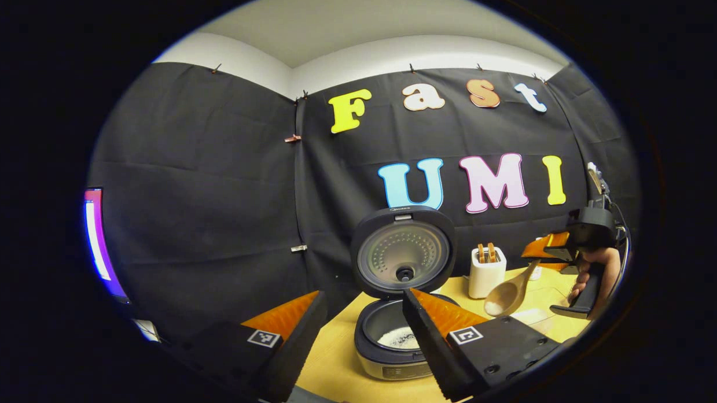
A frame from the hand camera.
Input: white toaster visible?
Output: Yep.
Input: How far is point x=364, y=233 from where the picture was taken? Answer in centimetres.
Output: ~37.6 cm.
